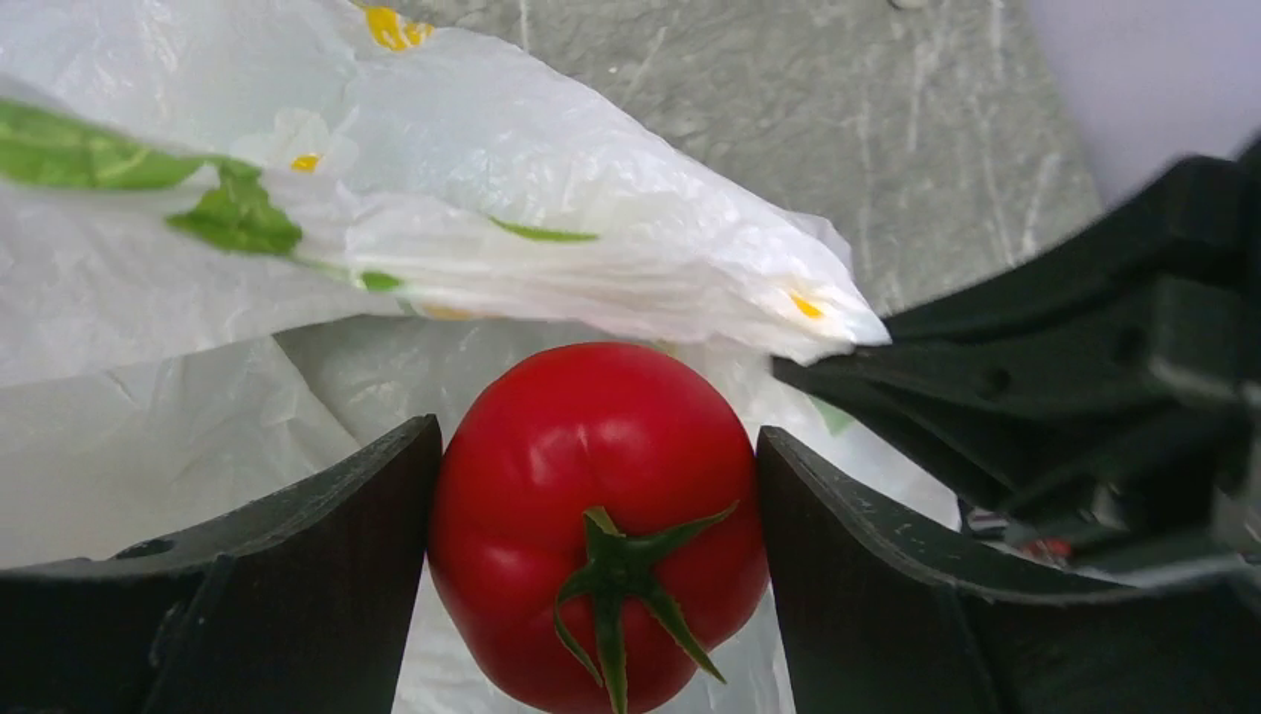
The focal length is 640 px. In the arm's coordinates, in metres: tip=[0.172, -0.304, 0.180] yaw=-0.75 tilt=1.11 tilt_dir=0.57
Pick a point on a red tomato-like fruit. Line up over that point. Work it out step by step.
Red tomato-like fruit: pixel (597, 557)
Where the gripper would land: (602, 436)
Offset right in the image: about -0.015 m
Offset up in the image: about -0.022 m
Image right, in the arm's axes = (cos(yaw), sin(yaw)) = (cos(-0.75), sin(-0.75)) = (0.732, -0.682)
Image up, in the arm's axes = (-sin(yaw), cos(yaw)) = (0.682, 0.732)
Move = offset right * image right + offset up * image up = -0.015 * (0.732, -0.682) + (-0.022) * (0.682, 0.732) = (-0.026, -0.006) m
Goal = tip + move = (0.172, -0.304) + (-0.026, -0.006) = (0.146, -0.310) m
Distance to move = sqrt((-0.026)^2 + (-0.006)^2) = 0.027 m
Lined up before the move (within 0.02 m)? 0.027 >= 0.02, so no
